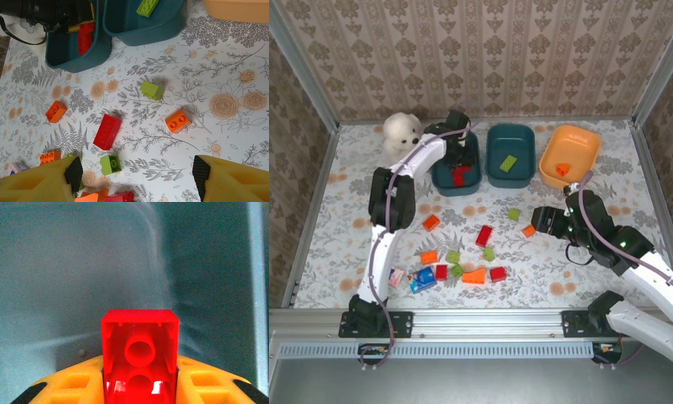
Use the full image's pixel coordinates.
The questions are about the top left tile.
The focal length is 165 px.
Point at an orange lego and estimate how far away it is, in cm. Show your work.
Position in the image: (177, 121)
Edges: (168, 127), (185, 115)
Apparent size = sqrt((185 - 168)**2 + (127 - 115)**2) = 21 px
Actual size ~ 3.3 cm
Distance = focal length * actual size / apparent size = 165 * 3.3 / 21 = 25.9 cm
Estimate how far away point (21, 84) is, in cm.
55.0
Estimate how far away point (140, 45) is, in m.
0.346
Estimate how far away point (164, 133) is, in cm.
28.5
